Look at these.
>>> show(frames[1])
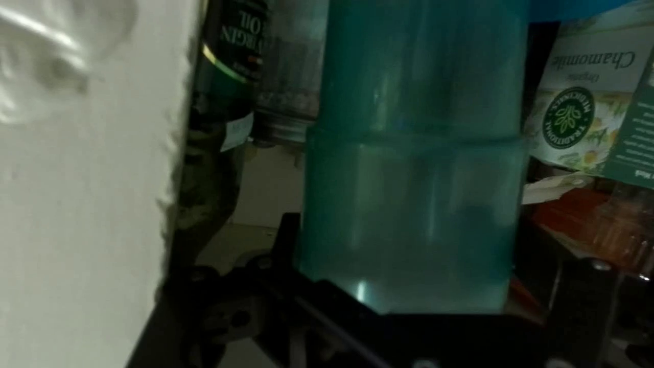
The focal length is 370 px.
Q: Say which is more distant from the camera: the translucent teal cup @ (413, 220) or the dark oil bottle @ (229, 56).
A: dark oil bottle
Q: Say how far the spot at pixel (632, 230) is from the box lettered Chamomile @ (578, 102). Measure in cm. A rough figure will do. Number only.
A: 11
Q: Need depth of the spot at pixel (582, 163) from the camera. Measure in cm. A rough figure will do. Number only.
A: 23
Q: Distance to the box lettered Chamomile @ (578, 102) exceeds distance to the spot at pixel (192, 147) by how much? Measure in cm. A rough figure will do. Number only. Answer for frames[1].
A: 8
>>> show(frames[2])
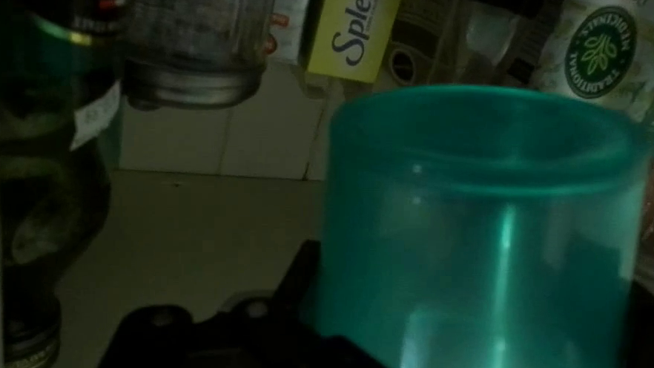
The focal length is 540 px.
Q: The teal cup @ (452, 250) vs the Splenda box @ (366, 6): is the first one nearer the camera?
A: Yes
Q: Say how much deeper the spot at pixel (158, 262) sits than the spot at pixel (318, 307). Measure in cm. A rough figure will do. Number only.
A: 22
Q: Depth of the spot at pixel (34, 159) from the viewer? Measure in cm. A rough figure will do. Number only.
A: 15
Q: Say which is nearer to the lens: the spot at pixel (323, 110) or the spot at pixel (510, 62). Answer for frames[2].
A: spot at pixel (510, 62)
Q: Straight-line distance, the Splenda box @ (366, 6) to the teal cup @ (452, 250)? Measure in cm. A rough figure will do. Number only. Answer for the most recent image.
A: 25
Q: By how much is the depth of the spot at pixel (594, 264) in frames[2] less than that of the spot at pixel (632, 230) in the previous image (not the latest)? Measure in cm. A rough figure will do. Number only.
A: 15
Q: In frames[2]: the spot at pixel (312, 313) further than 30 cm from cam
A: No
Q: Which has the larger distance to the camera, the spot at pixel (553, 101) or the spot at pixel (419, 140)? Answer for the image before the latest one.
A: spot at pixel (553, 101)
